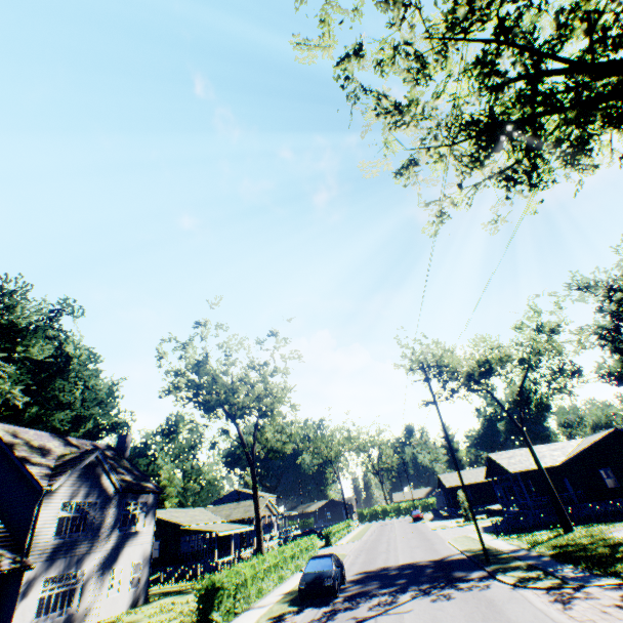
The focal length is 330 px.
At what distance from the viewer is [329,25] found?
9973mm

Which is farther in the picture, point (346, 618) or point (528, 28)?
point (346, 618)

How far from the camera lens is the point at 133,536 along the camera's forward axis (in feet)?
77.1

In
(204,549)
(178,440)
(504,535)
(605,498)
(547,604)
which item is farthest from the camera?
(178,440)

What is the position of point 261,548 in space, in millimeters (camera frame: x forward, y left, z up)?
(29265, 4408, -21121)

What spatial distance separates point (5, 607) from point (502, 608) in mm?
22080

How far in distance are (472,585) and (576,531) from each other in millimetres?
15219

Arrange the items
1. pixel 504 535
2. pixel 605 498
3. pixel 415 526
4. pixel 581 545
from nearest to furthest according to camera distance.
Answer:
pixel 581 545 → pixel 504 535 → pixel 605 498 → pixel 415 526

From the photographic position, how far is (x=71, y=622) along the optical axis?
17988mm

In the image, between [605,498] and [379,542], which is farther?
[379,542]

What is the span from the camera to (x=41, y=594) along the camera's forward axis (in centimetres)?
1691

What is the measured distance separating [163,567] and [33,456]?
23.1 m

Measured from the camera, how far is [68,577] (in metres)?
18.7

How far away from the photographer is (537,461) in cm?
2687

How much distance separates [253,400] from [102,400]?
39534mm

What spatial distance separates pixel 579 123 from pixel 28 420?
209 ft

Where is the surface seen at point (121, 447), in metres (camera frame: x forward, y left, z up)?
(29.55, 17.06, -12.20)

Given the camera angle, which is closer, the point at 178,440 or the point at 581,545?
the point at 581,545

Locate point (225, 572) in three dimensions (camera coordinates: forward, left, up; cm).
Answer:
(1596, 414, -1265)

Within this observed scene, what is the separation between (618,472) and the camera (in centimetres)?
3052

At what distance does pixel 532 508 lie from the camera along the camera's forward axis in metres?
30.6

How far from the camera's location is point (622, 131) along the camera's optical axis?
10.2 m

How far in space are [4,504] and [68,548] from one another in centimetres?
427
